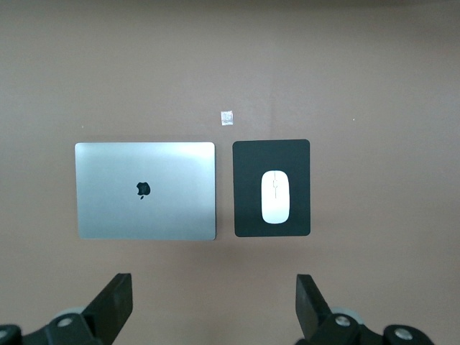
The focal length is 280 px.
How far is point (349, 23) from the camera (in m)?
0.562
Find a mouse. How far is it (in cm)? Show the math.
Location: (275, 198)
Edges: (274, 170), (276, 223)
Size in pixels = √((276 - 274)² + (223 - 170)²) = 53 px
Physical size ≈ 11.5 cm
Distance from the camera = focal length · physical size / size in pixels = 280 · 11.5 / 53 = 60.8 cm
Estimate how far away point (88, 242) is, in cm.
62.2
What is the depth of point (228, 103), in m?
0.585
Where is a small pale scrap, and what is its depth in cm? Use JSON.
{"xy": [226, 115], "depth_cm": 58.7}
